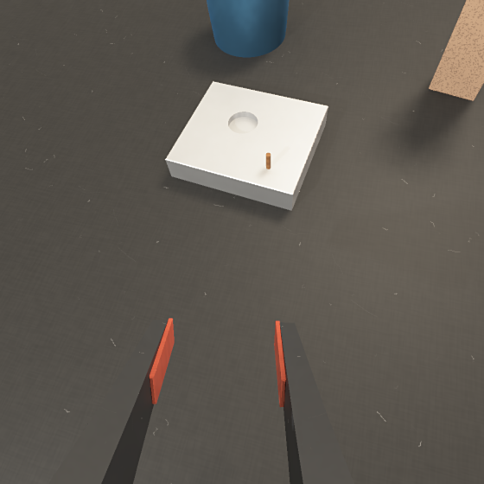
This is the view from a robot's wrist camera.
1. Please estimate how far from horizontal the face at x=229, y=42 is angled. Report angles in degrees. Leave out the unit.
86
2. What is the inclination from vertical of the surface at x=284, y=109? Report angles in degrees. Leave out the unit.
90
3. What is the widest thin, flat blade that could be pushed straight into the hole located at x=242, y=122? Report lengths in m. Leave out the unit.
0.027
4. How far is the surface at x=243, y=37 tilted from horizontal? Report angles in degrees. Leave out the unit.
86
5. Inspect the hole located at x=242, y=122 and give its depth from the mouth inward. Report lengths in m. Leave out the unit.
0.006
